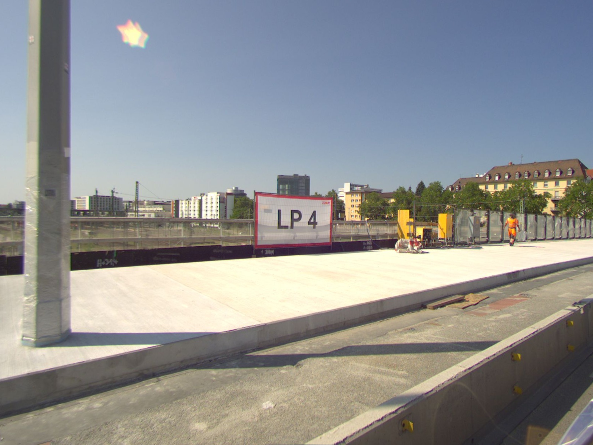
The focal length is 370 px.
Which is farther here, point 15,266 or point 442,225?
point 442,225

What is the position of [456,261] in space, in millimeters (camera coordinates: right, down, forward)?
(4861, 1152, 11068)

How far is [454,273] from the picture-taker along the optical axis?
348 inches

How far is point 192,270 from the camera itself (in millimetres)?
8321

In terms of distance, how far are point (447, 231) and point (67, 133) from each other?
1516 centimetres

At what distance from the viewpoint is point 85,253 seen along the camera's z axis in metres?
8.92

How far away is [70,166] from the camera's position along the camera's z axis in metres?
4.03

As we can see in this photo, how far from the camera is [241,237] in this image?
1155 cm

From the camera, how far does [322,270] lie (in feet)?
29.0

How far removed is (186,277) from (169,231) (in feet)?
10.1

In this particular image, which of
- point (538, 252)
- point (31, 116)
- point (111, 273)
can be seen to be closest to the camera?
point (31, 116)

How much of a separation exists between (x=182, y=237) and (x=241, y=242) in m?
1.88

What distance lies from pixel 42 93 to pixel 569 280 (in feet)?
36.9

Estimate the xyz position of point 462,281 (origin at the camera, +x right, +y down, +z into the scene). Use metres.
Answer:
(3.62, 1.24, 7.92)

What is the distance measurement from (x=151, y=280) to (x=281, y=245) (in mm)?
5747

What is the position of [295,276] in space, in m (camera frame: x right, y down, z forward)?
(-0.02, 1.12, 7.95)

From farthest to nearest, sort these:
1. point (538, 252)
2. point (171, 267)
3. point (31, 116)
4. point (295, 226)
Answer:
point (538, 252) > point (295, 226) > point (171, 267) > point (31, 116)

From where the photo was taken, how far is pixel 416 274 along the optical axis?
864 cm

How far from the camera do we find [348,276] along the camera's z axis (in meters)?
8.16

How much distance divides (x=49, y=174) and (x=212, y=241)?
7.16 meters

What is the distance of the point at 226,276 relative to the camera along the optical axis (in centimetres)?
766

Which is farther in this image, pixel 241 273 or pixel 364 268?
pixel 364 268
